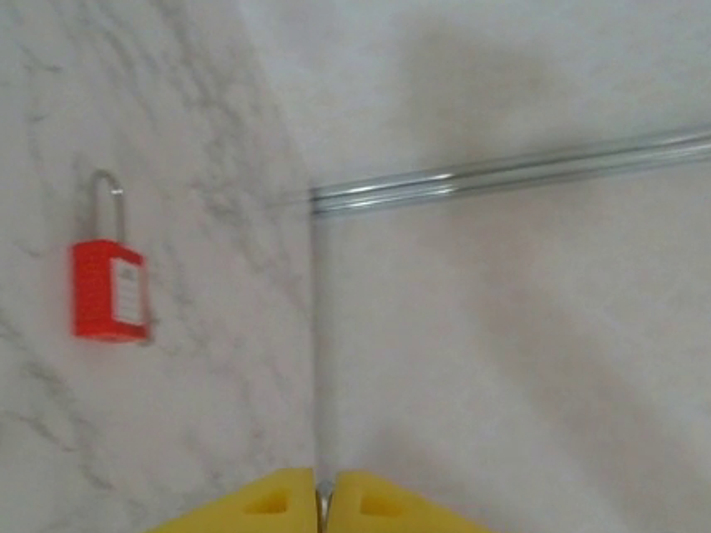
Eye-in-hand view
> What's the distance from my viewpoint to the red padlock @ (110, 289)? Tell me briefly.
Close to 11.8 inches.
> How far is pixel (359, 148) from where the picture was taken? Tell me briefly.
About 34.8 inches.
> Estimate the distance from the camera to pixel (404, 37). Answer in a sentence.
Its depth is about 28.1 inches.
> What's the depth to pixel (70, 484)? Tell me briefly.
Depth: 10.9 inches.
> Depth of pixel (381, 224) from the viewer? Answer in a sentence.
The depth is 36.9 inches.
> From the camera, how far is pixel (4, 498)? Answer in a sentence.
The depth is 9.2 inches.
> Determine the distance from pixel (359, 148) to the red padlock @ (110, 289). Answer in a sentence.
My estimate is 24.4 inches.
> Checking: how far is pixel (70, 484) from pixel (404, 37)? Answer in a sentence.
It comes to 22.9 inches.
